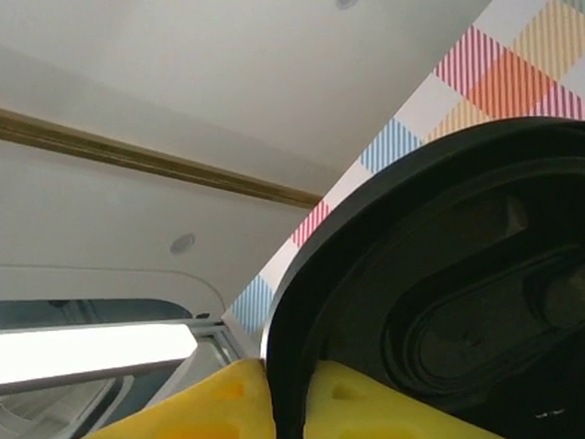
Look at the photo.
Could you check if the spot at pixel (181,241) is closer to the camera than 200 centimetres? No.
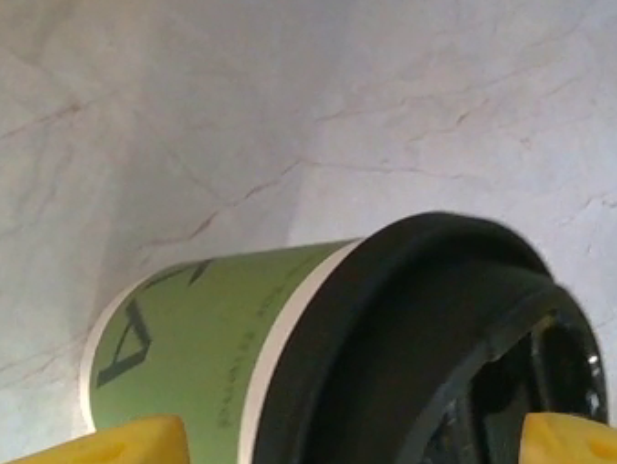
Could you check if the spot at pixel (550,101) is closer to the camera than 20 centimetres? No.
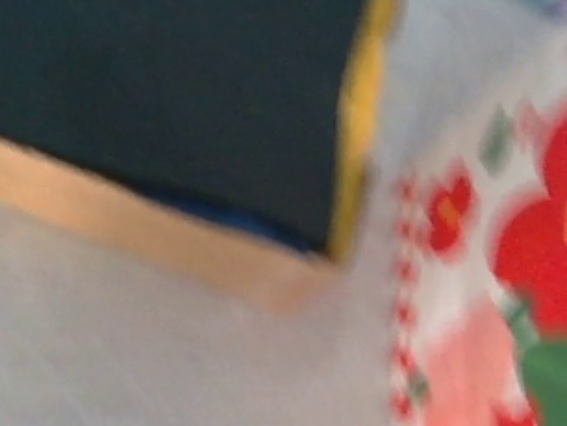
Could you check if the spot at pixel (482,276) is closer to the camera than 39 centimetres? Yes.
